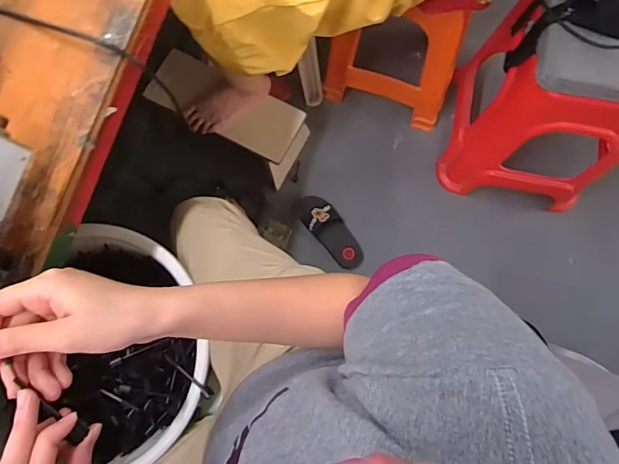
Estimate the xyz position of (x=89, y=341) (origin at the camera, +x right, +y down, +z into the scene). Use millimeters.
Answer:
(-152, 76, 308)

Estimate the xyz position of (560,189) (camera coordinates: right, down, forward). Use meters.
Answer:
(0.624, -0.105, 1.044)

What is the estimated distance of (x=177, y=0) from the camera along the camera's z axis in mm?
623

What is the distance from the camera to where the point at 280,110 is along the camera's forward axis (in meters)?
1.046

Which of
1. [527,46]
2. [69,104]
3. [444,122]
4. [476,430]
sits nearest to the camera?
[476,430]

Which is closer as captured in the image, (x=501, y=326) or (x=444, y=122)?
(x=501, y=326)

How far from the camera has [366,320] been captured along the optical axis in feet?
1.106

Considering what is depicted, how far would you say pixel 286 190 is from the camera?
3.959 feet

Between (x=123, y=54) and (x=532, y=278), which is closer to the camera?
(x=123, y=54)

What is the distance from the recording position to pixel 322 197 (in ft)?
3.981

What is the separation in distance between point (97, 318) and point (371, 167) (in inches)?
39.34

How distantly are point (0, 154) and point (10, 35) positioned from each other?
0.201 meters

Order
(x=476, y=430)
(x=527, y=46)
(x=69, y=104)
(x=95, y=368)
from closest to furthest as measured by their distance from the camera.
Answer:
(x=476, y=430) < (x=69, y=104) < (x=95, y=368) < (x=527, y=46)

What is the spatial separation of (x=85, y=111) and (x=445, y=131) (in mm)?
957

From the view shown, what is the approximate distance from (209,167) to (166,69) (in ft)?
0.883

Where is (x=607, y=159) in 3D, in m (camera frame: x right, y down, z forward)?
(0.671, -0.163, 0.939)

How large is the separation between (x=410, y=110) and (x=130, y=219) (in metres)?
0.817

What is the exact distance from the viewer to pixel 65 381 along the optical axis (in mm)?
326

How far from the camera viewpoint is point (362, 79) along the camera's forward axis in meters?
1.108

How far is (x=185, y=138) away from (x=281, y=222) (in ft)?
1.133

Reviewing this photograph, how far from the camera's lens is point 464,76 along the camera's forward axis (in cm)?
110.1

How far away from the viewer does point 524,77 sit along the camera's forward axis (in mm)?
833

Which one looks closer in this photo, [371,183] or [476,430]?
[476,430]
